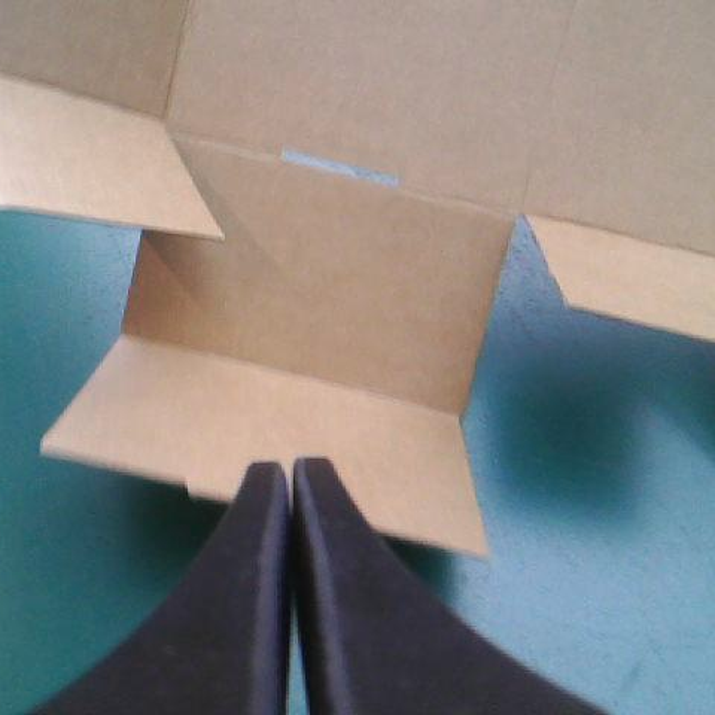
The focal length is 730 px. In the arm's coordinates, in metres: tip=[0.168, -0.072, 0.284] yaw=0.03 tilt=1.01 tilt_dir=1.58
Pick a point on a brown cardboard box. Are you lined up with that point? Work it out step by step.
Brown cardboard box: pixel (350, 209)
Where the gripper would land if lowered vertically: below the picture
Offset right in the picture ≈ 0.037 m
Offset up in the picture ≈ 0.194 m
Picture right, in the arm's axes = (cos(yaw), sin(yaw)) = (cos(0.03), sin(0.03)) = (1.000, 0.030)
Picture up, in the arm's axes = (-sin(yaw), cos(yaw)) = (-0.030, 1.000)
Move = offset right * picture right + offset up * picture up = 0.037 * (1.000, 0.030) + 0.194 * (-0.030, 1.000) = (0.031, 0.195) m
New position = tip + move = (0.168, -0.072) + (0.031, 0.195) = (0.199, 0.123) m
Length of the move = sqrt(0.031^2 + 0.195^2) = 0.197 m
Lined up (within 0.02 m)? 0.197 >= 0.02, so no
